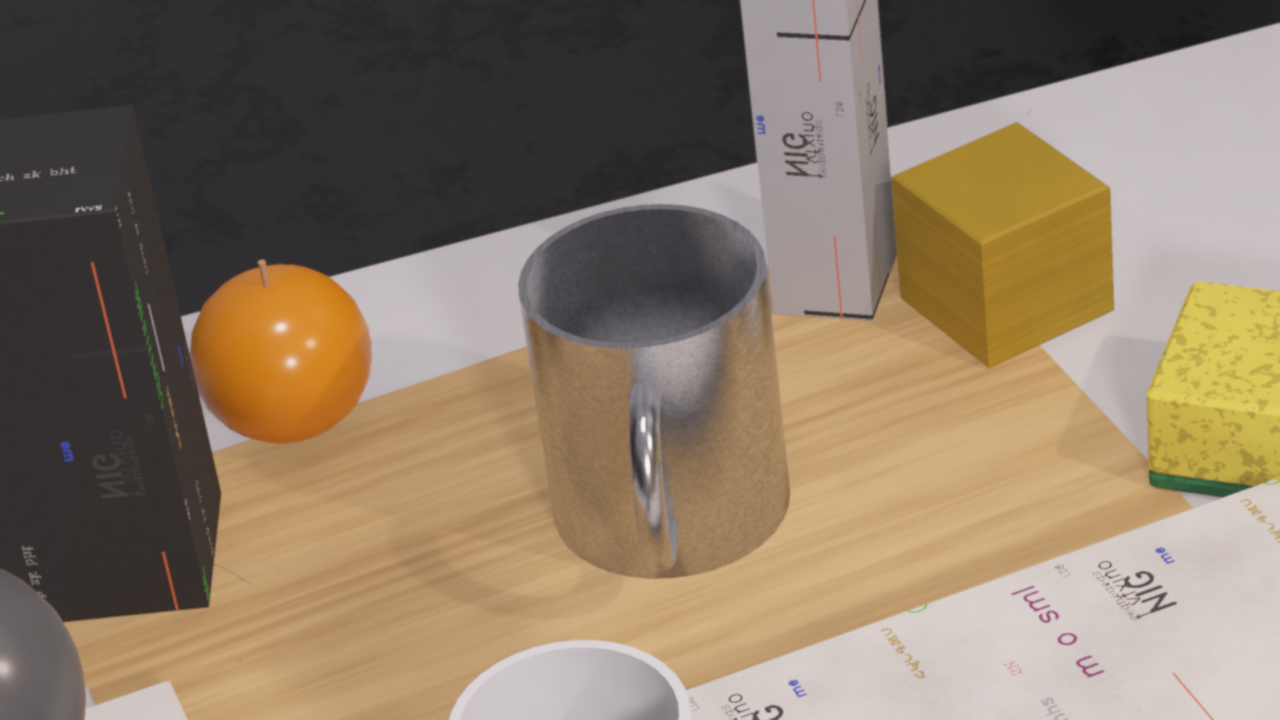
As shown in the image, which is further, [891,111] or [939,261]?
[891,111]

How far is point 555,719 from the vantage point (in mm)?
988

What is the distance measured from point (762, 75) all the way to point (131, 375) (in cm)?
25.1

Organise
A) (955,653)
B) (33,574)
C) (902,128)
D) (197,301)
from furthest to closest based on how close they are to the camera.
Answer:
(197,301) > (902,128) > (33,574) > (955,653)

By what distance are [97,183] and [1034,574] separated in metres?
0.32

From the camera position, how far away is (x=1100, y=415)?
120.2cm

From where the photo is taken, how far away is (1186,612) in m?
1.08

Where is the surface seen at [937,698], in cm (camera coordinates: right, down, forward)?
(9.1, 10.4, 106.4)

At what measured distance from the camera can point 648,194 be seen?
4.416 ft

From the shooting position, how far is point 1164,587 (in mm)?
1094

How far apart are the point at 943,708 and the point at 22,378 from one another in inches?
12.29

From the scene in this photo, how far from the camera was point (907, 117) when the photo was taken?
8.306ft

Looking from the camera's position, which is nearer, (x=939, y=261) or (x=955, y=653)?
(x=955, y=653)

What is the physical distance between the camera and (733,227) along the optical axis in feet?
3.77

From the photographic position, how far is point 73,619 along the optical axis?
117.0 centimetres

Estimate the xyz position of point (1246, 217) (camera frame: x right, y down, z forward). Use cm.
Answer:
(22.6, -5.3, 129.0)

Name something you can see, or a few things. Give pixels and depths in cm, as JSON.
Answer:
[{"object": "mug", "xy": [663, 412], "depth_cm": 111.5}]

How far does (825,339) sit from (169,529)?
25.6cm
